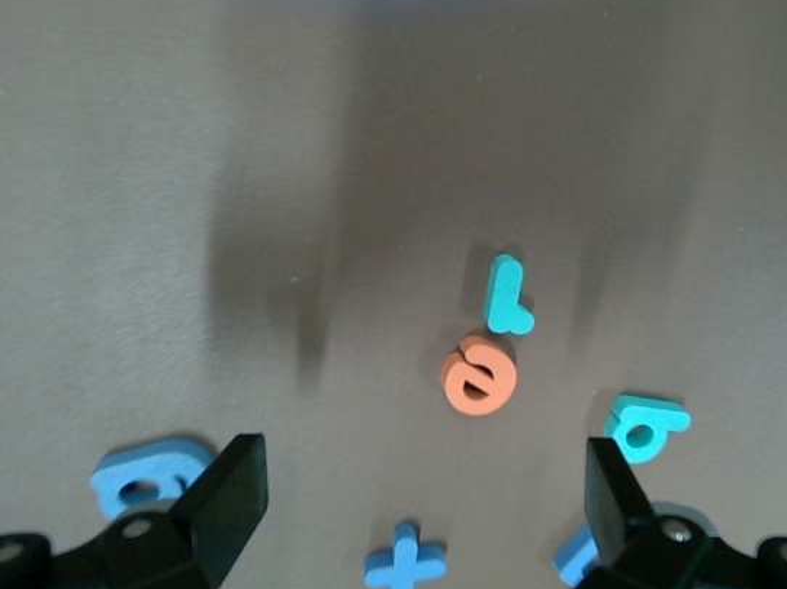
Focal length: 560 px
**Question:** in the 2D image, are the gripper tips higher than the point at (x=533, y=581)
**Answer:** yes

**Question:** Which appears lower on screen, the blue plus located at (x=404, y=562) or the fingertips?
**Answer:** the blue plus located at (x=404, y=562)

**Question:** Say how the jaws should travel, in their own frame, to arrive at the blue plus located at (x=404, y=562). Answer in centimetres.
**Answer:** left 1.2 cm; down 6.1 cm; forward 3.5 cm

